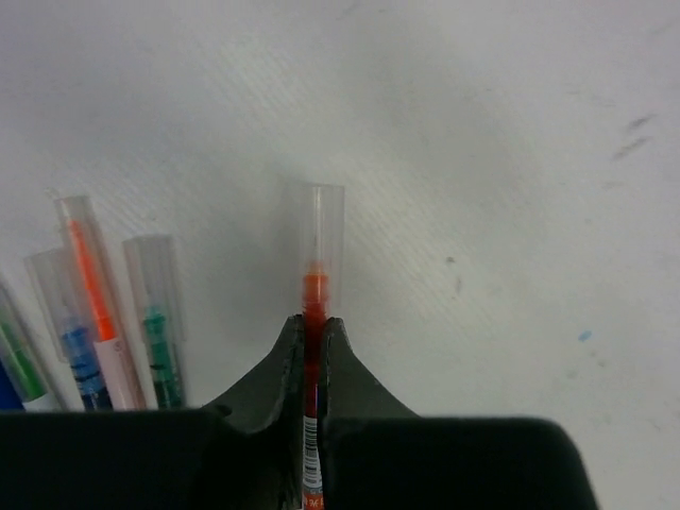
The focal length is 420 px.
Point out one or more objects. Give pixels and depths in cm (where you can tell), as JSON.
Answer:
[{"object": "clear cap", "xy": [318, 230]}, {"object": "red pen", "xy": [312, 299], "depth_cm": 14.6}]

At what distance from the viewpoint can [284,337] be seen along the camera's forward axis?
11.8 cm

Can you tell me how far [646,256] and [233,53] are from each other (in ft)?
0.643

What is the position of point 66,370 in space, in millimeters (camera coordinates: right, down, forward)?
(-109, 44, 160)

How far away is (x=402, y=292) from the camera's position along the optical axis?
0.174m

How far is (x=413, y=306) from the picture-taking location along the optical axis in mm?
176

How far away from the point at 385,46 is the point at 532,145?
0.072m

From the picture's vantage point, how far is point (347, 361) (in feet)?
0.329

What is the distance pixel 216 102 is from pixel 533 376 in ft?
0.589

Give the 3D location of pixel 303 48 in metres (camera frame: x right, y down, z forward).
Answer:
(-0.016, -0.077, 0.152)

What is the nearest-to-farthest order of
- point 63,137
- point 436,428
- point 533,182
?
point 436,428, point 63,137, point 533,182

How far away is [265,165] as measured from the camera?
0.157m

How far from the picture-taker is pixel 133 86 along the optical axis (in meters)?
0.146

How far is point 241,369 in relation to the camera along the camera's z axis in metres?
0.171

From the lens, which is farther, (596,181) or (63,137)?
(596,181)

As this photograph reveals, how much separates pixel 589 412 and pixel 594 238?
0.086 meters

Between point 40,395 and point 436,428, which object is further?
point 40,395

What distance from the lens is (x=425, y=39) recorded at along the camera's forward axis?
157mm
